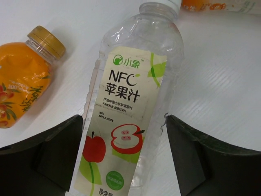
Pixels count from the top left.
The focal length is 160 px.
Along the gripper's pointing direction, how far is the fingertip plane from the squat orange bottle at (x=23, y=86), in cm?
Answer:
I'd say 3.9 cm.
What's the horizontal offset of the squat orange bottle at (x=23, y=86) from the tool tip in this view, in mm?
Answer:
Around 112 mm left.
